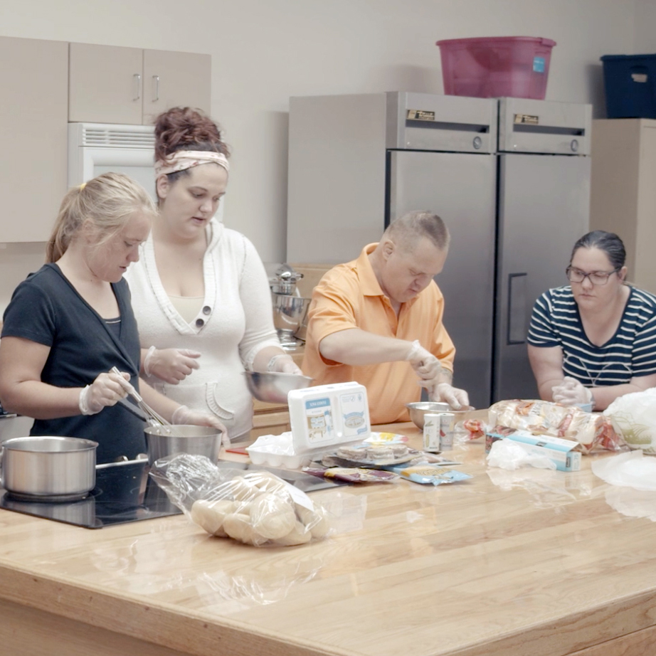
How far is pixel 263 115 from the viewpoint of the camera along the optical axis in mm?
4570

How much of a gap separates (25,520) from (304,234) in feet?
9.45

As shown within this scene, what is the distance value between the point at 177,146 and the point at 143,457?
770 millimetres

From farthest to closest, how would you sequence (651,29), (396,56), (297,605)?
(651,29), (396,56), (297,605)

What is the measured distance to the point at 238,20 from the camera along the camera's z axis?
4453 millimetres

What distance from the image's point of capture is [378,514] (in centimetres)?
184

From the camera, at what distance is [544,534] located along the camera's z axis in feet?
5.70

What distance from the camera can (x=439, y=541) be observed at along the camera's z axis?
1.68 meters

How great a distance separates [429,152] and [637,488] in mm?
2296

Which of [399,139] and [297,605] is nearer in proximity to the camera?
[297,605]

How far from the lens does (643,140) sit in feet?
17.4

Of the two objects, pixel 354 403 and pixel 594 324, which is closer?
pixel 354 403

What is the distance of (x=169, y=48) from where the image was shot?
4.21 metres

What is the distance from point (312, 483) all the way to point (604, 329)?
1442 mm

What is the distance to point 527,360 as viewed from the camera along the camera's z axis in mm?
4656

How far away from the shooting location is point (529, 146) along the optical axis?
4.50 metres

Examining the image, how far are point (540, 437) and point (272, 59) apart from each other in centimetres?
275

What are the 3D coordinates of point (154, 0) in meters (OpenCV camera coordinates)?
(-0.69, -1.30, 4.16)

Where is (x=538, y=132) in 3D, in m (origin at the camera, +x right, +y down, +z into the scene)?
(0.92, -0.85, 4.56)

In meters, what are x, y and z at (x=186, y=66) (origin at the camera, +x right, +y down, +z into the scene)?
(-0.53, -0.97, 3.87)

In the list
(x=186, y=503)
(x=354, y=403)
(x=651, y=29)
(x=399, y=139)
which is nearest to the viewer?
(x=186, y=503)

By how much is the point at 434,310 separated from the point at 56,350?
4.17ft

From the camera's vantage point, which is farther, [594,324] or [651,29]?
[651,29]
